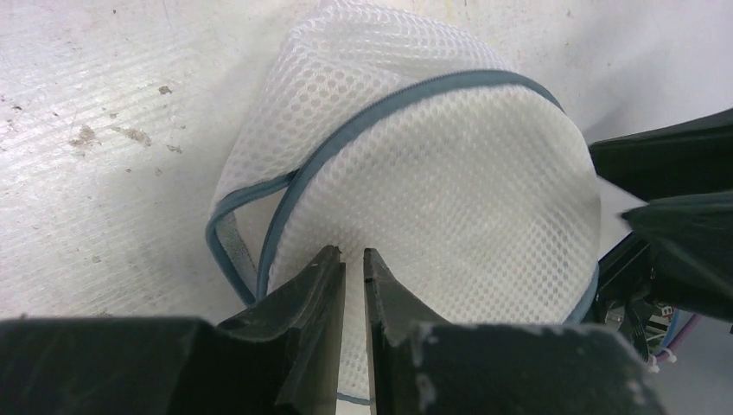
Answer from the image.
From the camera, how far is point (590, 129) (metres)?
0.285 metres
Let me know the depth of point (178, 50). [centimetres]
14.5 centimetres
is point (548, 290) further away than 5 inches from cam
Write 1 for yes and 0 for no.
1
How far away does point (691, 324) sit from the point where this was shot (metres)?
0.416 metres
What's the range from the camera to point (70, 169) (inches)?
5.2 inches
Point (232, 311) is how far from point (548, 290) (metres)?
0.148 metres
